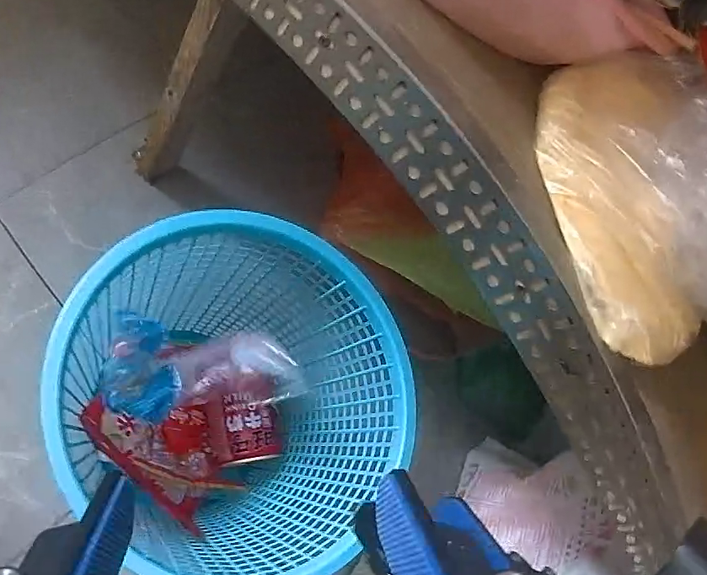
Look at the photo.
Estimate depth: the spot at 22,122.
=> 18.4 inches
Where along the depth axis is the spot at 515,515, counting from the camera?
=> 20.7 inches
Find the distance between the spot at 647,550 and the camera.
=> 11.6 inches
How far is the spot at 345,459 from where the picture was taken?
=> 15.1 inches
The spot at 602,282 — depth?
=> 10.0 inches
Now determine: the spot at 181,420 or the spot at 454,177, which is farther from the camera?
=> The spot at 181,420
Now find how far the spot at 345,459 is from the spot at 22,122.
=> 19.1 inches
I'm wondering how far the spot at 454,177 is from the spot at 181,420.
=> 11.8 inches
